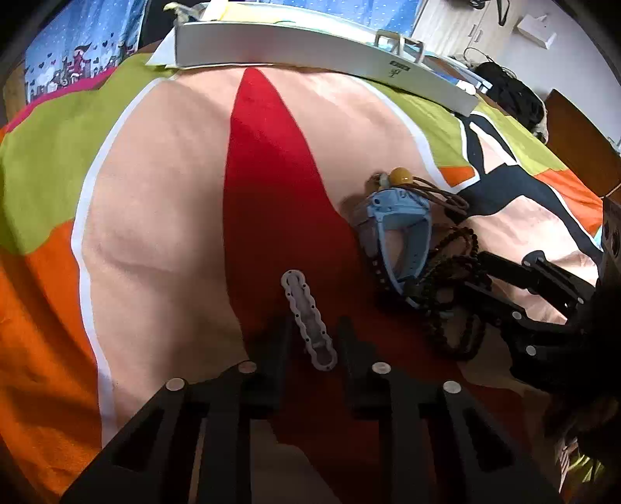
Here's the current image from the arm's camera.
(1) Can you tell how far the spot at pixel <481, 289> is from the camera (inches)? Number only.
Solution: 4.9
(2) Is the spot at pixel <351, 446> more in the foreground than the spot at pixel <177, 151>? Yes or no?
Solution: Yes.
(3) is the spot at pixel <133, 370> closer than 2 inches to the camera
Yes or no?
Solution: No.
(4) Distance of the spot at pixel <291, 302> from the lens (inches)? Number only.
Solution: 4.7
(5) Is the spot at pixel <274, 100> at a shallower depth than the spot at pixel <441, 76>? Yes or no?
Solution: Yes.
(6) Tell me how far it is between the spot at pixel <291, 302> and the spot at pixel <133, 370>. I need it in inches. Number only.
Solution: 3.4
